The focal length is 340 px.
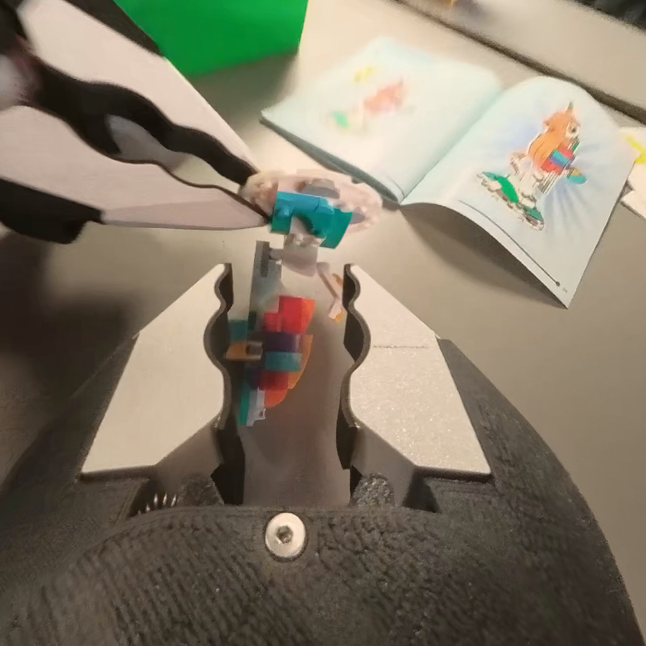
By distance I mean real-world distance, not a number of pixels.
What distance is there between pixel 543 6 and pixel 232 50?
1.226 ft

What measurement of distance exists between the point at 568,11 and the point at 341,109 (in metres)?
0.347

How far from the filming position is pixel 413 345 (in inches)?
3.71

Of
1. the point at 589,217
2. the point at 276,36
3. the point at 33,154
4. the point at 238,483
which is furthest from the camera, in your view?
the point at 276,36

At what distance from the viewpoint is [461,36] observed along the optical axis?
1.112 feet

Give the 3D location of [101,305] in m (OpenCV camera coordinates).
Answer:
(-0.119, -0.010, 0.172)

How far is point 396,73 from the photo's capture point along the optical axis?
286 mm

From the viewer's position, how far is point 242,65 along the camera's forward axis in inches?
10.71

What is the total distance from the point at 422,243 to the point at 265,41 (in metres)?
0.222

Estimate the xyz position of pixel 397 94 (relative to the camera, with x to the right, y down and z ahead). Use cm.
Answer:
(5.9, -18.5, 27.1)

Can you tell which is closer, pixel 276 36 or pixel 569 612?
pixel 569 612

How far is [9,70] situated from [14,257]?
10.9cm

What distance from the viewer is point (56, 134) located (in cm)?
10.0

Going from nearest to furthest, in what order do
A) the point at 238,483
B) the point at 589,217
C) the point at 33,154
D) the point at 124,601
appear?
1. the point at 124,601
2. the point at 33,154
3. the point at 238,483
4. the point at 589,217

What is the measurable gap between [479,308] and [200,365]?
17.6 centimetres

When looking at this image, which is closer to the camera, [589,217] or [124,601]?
[124,601]

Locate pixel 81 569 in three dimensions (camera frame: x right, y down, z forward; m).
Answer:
(-0.033, 0.033, 0.046)

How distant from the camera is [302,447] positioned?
6.44 inches

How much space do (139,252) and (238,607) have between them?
0.188 m

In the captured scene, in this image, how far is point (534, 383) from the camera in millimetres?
196

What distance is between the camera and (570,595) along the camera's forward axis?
54 millimetres

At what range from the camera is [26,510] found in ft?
0.180
